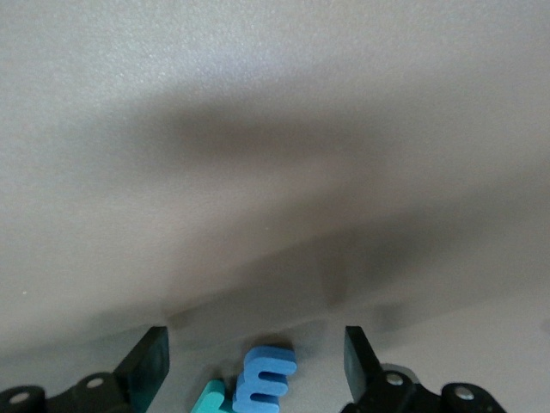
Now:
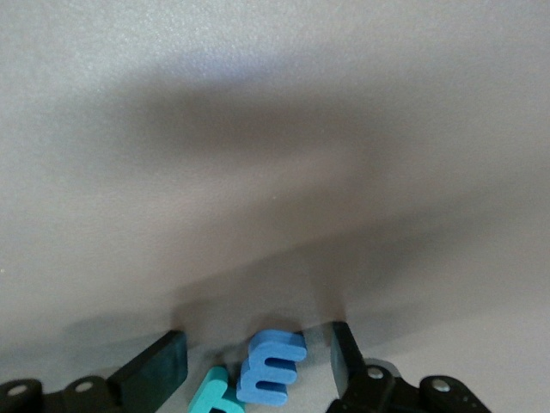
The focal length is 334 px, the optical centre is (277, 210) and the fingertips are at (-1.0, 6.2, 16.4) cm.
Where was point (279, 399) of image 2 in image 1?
[272, 410]
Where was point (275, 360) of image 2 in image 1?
[268, 373]
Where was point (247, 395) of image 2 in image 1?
[242, 406]
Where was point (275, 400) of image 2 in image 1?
[268, 411]
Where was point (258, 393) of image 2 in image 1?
[252, 404]
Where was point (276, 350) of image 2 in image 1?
[268, 365]
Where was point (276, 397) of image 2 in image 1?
[269, 409]
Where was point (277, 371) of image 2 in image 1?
[269, 384]
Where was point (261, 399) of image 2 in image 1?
[255, 410]
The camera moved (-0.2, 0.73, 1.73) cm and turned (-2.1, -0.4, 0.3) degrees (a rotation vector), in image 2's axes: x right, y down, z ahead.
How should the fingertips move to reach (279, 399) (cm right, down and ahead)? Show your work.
Same point in image 1: (272, 410)
Lens distortion: small
Corrected for the turn = (272, 410) rotated by (2.1, 0.4, -0.3) degrees = (275, 394)
Disparity in y = 394 - 399 = -5 px, too small to triangulate
Depth ≈ 15.1 cm
Right of the camera = (x - centre x) * depth / focal length = (279 - 277) * 15.1 / 334 = 0.1 cm
Down from the camera = (y - centre y) * depth / focal length = (399 - 210) * 15.1 / 334 = 8.5 cm
Offset = (right, down, depth) - fingertips = (0.1, 8.5, 15.1) - (-1.0, 6.2, 16.4) = (1.1, 2.3, -1.3) cm
Between the fingers? no
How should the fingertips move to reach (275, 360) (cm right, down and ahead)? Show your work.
Same point in image 1: (268, 373)
Lens distortion: small
Corrected for the turn = (268, 373) rotated by (2.1, 0.4, -0.3) degrees = (271, 358)
Disparity in x = 271 - 275 = -4 px, too small to triangulate
Depth ≈ 14.8 cm
Right of the camera = (x - centre x) * depth / focal length = (275 - 277) * 14.8 / 334 = -0.1 cm
Down from the camera = (y - centre y) * depth / focal length = (360 - 210) * 14.8 / 334 = 6.6 cm
Offset = (right, down, depth) - fingertips = (-0.1, 6.6, 14.8) - (-1.0, 6.2, 16.4) = (0.9, 0.4, -1.6) cm
Between the fingers? yes
